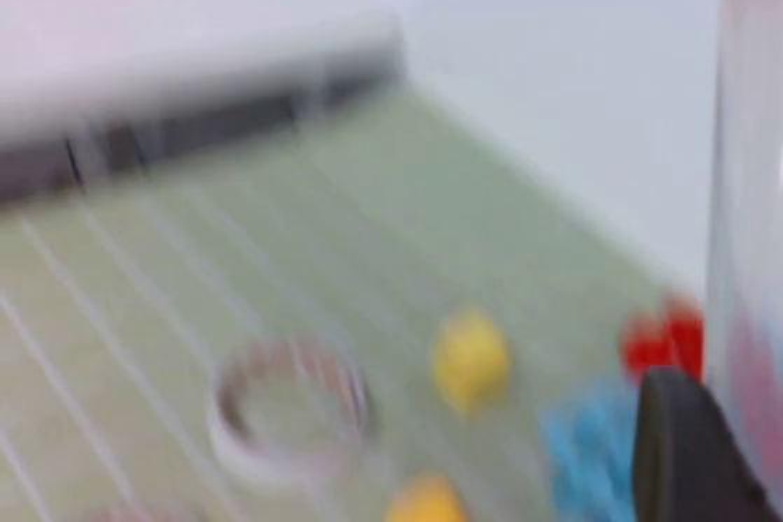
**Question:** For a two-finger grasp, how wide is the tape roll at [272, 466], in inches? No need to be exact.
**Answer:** 4 inches

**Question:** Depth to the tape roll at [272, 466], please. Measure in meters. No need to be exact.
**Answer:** 0.47 meters

